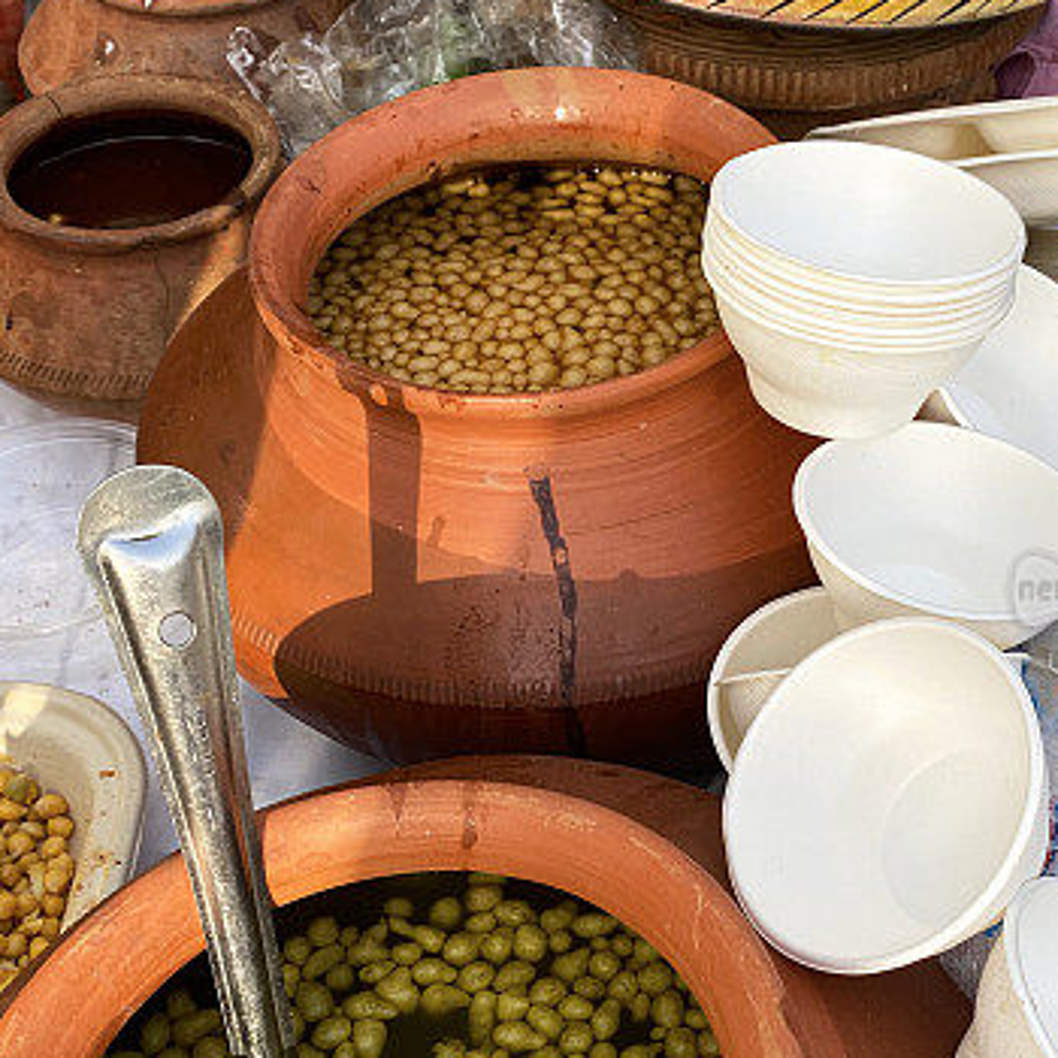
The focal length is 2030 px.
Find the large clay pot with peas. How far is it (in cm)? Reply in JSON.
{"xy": [479, 488], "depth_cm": 66.0}
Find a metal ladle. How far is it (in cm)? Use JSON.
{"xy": [201, 766], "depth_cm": 50.1}
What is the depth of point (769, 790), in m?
0.61
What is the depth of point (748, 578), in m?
0.69
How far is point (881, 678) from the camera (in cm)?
63.0
